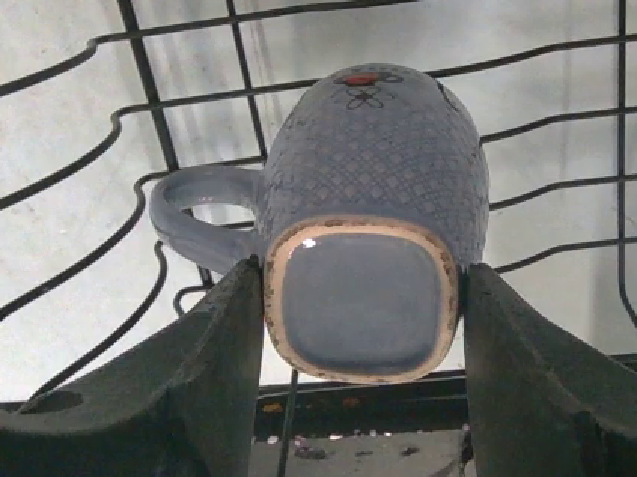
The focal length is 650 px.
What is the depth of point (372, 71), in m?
0.18
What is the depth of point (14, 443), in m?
0.04
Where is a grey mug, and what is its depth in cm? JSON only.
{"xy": [365, 196], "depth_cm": 13.8}
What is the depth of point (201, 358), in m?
0.09
